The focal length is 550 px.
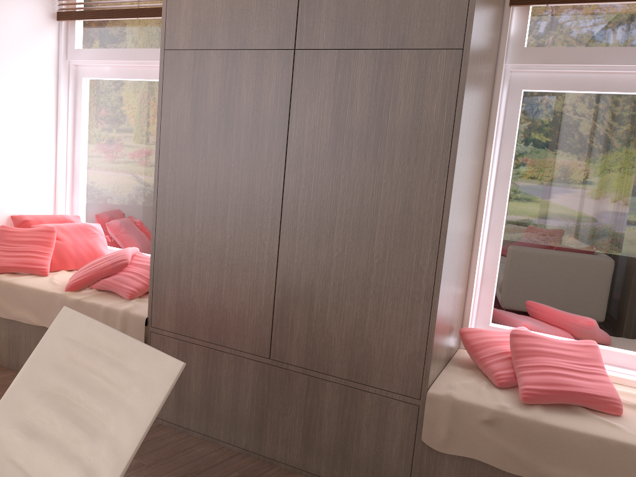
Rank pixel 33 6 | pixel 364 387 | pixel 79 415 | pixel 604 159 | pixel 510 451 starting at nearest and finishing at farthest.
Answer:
pixel 79 415 → pixel 510 451 → pixel 364 387 → pixel 604 159 → pixel 33 6

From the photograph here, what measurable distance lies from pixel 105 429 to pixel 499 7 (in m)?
2.19

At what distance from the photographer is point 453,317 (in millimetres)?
2404

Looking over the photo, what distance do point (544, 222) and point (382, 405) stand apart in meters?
1.14

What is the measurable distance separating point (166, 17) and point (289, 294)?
4.50 feet

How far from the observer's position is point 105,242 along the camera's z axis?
3.66m

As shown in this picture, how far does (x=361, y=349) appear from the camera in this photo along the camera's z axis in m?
2.23

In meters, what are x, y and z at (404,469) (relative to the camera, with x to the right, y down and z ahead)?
(0.35, 0.92, 2.19)

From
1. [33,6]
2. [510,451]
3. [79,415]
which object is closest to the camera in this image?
[79,415]

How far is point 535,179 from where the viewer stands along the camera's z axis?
2557 millimetres

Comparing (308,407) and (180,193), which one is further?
(180,193)

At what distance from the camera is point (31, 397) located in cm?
183

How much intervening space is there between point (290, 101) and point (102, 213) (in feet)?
6.76

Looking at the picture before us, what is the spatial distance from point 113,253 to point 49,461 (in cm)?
166

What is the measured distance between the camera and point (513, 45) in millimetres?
2471

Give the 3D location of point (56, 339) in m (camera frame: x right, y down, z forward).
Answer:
(-0.91, 0.35, 1.91)

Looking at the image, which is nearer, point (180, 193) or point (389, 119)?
point (389, 119)

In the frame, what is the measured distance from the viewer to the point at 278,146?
2310 millimetres

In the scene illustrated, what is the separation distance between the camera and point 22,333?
314cm

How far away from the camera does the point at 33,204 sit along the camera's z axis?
3640 millimetres

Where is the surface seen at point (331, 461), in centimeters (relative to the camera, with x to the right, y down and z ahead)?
(6, 95, 234)

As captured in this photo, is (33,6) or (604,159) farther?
(33,6)

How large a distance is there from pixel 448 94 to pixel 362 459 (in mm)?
1487
